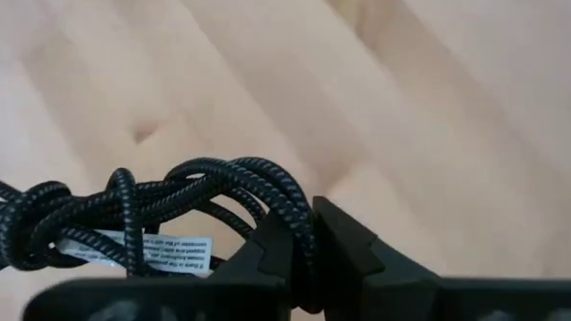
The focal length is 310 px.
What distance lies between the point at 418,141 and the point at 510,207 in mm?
69

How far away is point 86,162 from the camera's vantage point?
217mm

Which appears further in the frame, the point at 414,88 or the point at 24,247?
the point at 414,88

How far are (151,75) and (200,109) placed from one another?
0.048m

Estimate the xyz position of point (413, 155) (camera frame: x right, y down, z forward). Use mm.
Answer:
(85, -4, 207)

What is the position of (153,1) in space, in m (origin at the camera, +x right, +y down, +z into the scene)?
(-0.104, -0.125, 0.236)

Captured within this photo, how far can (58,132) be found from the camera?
0.728ft

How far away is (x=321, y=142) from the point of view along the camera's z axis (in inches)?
8.33

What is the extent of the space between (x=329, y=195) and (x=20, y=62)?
10.22 inches

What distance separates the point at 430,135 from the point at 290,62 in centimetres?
10.9

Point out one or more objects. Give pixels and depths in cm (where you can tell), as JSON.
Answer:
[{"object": "black braided cable", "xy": [294, 213]}, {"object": "white label", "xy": [160, 250], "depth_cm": 10.0}]

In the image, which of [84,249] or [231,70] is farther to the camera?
[231,70]

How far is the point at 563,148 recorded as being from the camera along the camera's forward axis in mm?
204

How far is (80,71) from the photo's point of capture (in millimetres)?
229

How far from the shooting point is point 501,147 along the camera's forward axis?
206 mm

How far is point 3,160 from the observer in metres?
0.220

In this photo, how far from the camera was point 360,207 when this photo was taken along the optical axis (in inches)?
7.99
